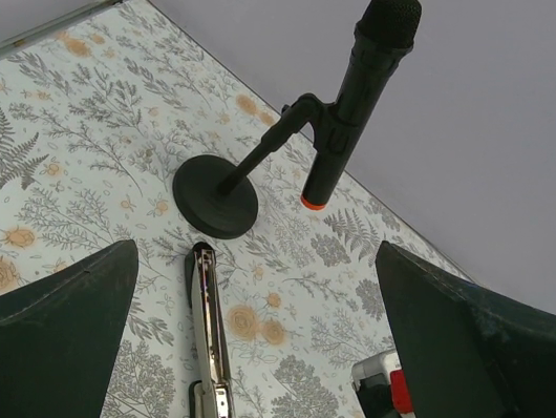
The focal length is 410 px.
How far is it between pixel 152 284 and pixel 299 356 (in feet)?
0.615

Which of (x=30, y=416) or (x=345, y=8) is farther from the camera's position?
(x=345, y=8)

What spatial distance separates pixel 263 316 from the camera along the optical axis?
46.9cm

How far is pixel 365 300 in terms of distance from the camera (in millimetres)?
589

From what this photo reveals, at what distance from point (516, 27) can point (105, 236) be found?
571 mm

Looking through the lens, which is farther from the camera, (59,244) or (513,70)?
(513,70)

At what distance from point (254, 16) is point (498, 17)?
341 mm

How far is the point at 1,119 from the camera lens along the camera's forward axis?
15.49 inches

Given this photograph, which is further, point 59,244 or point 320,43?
point 320,43

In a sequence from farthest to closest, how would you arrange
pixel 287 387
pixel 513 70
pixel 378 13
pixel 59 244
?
pixel 513 70 → pixel 287 387 → pixel 59 244 → pixel 378 13

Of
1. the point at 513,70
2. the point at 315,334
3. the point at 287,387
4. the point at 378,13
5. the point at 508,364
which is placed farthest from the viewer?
the point at 513,70

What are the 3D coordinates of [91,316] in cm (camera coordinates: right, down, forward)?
(-5.0, 2.9, 10.8)

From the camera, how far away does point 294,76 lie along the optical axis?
0.671 metres

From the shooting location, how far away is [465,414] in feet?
0.292

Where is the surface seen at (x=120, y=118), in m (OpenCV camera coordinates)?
(-0.190, -0.109, 0.485)

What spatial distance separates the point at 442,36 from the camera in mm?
576

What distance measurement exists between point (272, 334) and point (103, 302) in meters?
0.368

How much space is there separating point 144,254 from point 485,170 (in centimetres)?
55.7

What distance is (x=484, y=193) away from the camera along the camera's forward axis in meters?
0.712

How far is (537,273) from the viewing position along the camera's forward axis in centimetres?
78.7

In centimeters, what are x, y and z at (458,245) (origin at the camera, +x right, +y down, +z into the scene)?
(34.3, 6.9, 79.4)

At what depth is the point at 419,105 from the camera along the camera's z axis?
64.7 centimetres

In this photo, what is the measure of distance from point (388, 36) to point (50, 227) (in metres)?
0.337
